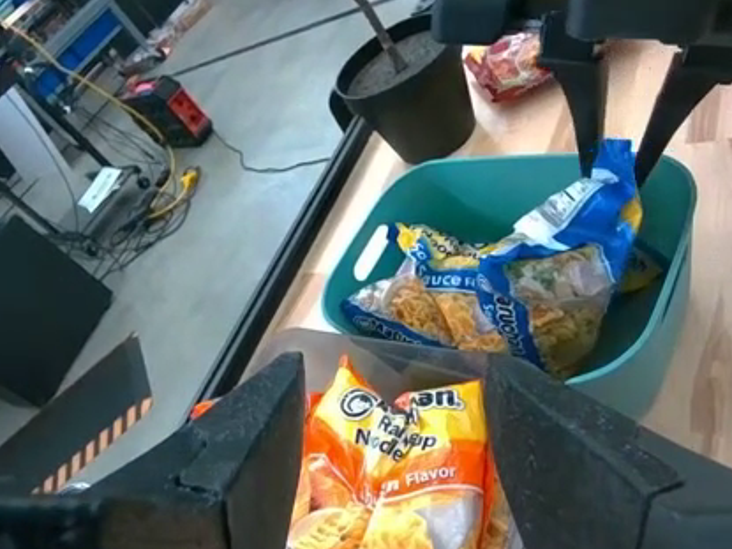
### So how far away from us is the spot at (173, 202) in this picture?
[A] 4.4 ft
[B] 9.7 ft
B

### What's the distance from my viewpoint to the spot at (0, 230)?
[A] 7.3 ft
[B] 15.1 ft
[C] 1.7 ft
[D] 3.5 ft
A

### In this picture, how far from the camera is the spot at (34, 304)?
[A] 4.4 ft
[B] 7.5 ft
B

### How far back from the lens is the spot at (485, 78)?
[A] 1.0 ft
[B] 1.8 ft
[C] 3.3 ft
B

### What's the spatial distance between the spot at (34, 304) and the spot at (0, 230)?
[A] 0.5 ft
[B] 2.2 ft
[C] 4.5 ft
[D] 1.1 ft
D

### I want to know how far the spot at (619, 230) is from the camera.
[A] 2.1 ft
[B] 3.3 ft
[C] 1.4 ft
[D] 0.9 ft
D

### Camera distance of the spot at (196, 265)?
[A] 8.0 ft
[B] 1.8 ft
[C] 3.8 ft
A

